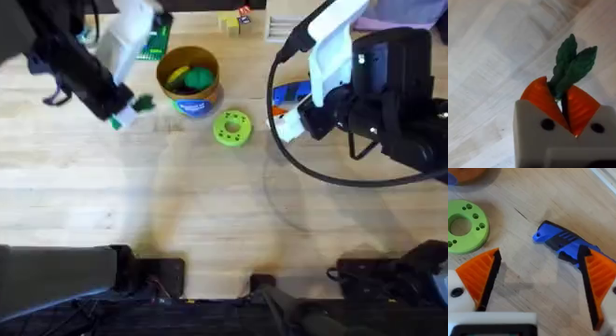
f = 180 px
[INFO] the spot at pixel x=498, y=148 distance from viewpoint: 36.5 cm
[INFO] the spot at pixel x=462, y=3 → the spot at pixel x=496, y=137 length: 24.7 cm
[INFO] the spot at pixel x=469, y=33 distance from viewpoint: 27.3 cm
[INFO] which farther the spot at pixel x=481, y=52 vs the spot at pixel x=496, y=137: the spot at pixel x=496, y=137
[INFO] the spot at pixel x=519, y=62 / the spot at pixel x=498, y=14 distance: 7.9 cm
[INFO] the spot at pixel x=462, y=3 distance to camera: 25.4 cm
[INFO] the spot at pixel x=519, y=62 distance from lens: 29.3 cm
